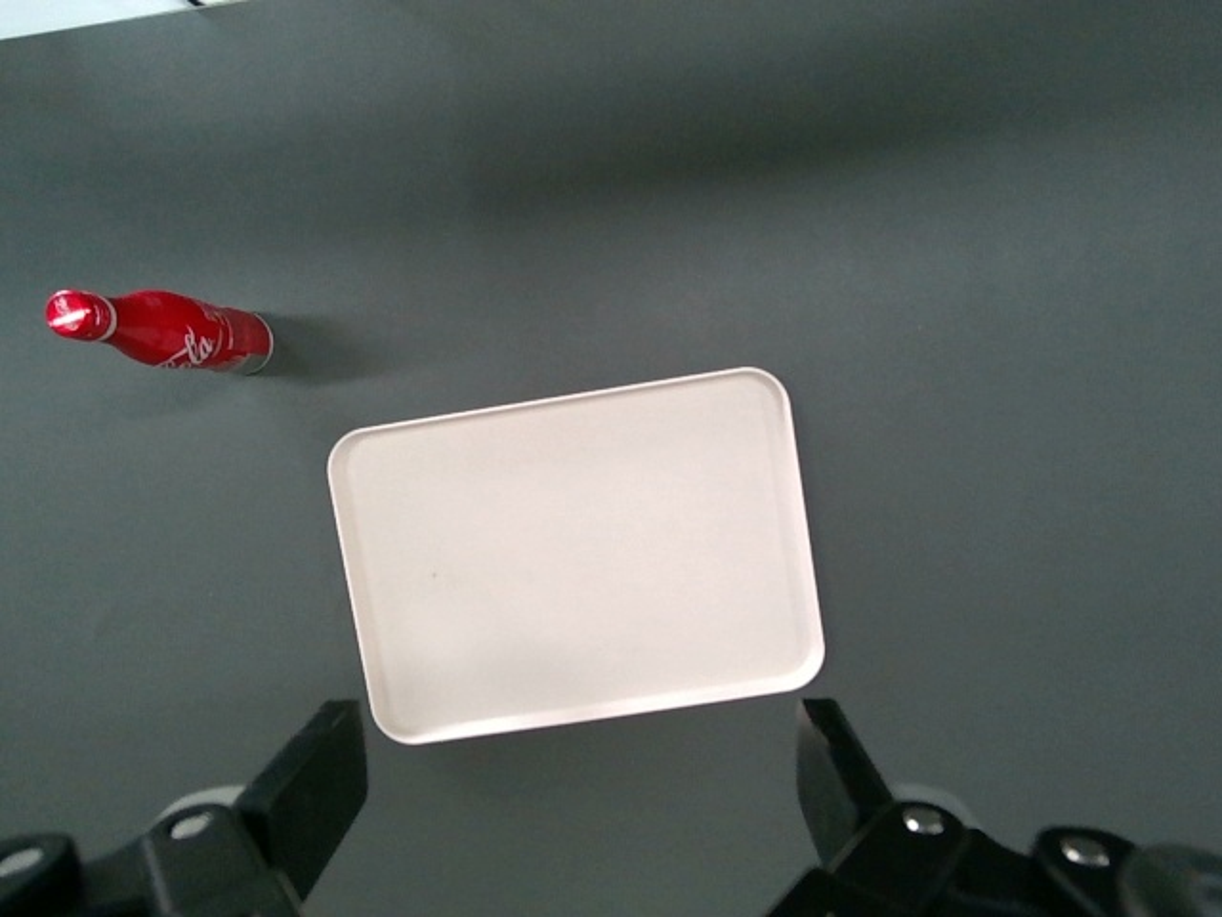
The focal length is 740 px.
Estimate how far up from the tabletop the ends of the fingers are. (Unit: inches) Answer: Approx. 17.3 in
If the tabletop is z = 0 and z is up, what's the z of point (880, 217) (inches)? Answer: Approx. 0.0 in
